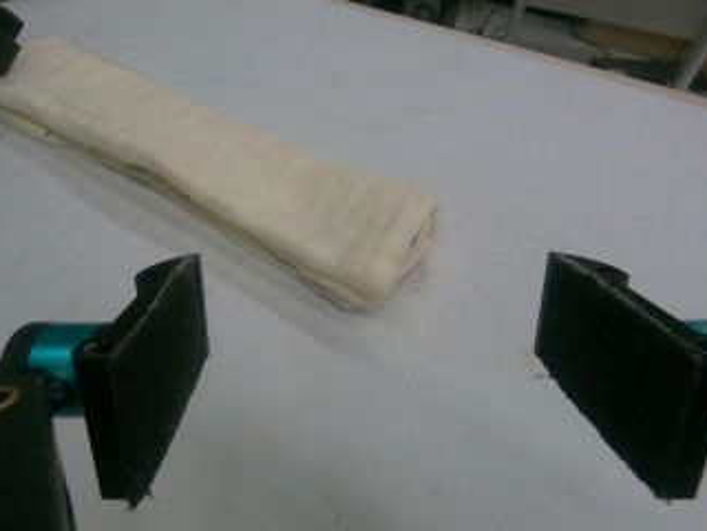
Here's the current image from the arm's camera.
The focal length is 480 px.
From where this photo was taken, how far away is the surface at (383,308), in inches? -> Somewhere near 8.1 inches.
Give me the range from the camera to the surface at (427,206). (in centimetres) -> Roughly 21.6 centimetres.
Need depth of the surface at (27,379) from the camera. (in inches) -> That's 2.4 inches.
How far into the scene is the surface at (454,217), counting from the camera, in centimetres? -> It's roughly 25.3 centimetres from the lens.
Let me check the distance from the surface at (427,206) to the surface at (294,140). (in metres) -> Somewhere around 0.114 metres.
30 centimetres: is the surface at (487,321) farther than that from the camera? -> no
